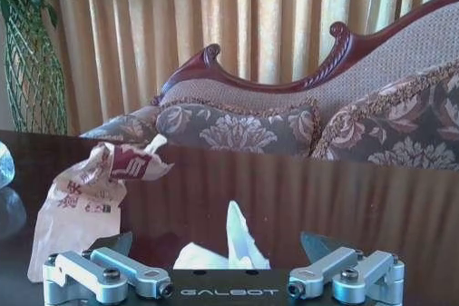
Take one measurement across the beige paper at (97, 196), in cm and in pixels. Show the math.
Real span ≈ 13.2 cm
Edges: (32, 247), (155, 152)
Apparent span = √((155 − 32)² + (247 − 152)²) = 155 px
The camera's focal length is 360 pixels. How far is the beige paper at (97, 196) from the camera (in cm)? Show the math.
Depth = focal length × real span ÷ apparent span = 360 × 13.2 ÷ 155 = 30.7 cm
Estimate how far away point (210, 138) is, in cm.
150.0
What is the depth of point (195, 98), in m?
1.592
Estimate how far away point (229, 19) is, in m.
2.145
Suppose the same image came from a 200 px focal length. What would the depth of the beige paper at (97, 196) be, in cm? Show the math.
Depth = focal length × real span ÷ apparent span = 200 × 13.2 ÷ 155 = 17.0 cm
